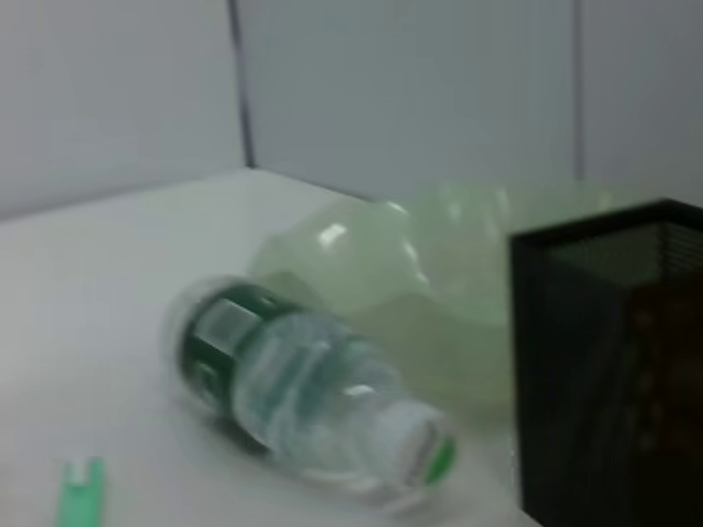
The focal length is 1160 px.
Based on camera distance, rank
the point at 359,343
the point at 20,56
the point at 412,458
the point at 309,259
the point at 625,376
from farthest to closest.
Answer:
the point at 20,56, the point at 309,259, the point at 359,343, the point at 412,458, the point at 625,376

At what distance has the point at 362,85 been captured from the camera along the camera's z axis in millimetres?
849

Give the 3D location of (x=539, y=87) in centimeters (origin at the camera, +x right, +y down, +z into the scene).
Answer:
(11.4, -10.7, 69.8)

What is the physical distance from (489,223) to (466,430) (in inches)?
7.50

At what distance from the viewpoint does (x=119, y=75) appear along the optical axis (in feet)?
3.090

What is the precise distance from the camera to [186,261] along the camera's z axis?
2.546 ft

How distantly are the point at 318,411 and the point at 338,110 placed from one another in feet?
1.514

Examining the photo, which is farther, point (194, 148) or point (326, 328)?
point (194, 148)

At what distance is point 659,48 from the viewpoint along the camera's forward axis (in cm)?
61.4

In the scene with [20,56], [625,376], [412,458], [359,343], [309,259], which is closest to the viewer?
[625,376]

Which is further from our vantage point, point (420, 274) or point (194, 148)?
point (194, 148)

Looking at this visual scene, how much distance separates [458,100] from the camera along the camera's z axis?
76.4 cm

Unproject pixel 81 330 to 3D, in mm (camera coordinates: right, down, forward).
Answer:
(-153, 38, 670)

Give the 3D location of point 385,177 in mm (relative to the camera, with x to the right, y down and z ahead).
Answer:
(26, -64, 857)

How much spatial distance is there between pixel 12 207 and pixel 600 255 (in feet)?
2.042

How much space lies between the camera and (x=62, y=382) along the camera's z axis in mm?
601

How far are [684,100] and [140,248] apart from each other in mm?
391

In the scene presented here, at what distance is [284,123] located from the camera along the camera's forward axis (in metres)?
0.956

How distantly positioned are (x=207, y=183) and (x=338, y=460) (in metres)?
0.546

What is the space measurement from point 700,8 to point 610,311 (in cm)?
28.7

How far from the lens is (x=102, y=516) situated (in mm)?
469

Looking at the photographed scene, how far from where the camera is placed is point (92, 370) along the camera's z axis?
0.612 meters

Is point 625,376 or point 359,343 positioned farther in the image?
point 359,343
